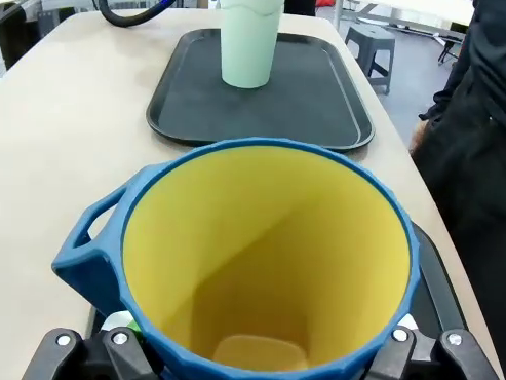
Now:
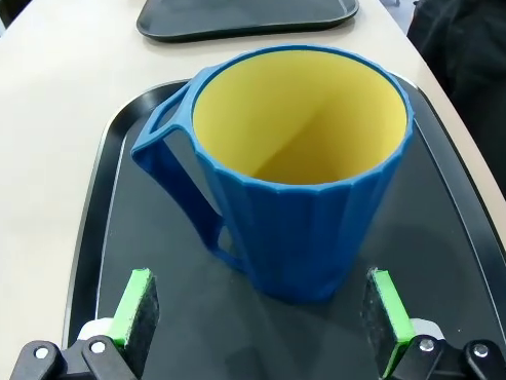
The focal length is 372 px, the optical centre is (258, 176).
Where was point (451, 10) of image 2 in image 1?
[470, 144]
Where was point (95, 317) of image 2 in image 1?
out of view
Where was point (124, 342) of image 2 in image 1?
on the gripper
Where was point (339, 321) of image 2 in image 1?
out of view
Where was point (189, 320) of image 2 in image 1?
out of view
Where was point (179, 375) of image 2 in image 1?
out of view
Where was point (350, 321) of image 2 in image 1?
out of view
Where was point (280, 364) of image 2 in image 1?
out of view
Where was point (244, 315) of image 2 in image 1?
out of view
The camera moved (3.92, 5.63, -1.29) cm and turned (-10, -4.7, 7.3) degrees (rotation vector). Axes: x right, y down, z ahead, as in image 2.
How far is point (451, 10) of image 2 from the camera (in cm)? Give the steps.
In image 1: (470, 144)
Lens distortion: too large to triangulate
Depth ≈ 33.7 cm
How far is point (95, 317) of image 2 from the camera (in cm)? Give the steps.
In image 1: out of view, so can't triangulate
Depth ≈ 19.9 cm
